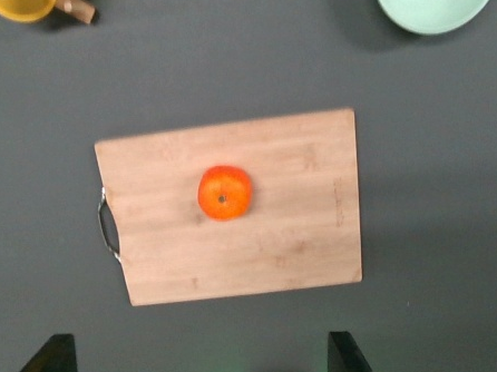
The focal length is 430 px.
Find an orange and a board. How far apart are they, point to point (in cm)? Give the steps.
Orange: pixel (225, 193), depth ~ 51.0 cm
Board: pixel (294, 248), depth ~ 59.1 cm
Gap across the image ~ 12.0 cm
Depth gap = 59.1 - 51.0 = 8.1 cm
Straight-line distance = sqrt(gap across the image**2 + depth gap**2) = sqrt(12.0**2 + 8.1**2) = 14.5 cm
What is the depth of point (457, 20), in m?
0.472
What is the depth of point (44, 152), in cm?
56.9
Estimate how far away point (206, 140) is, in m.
0.548
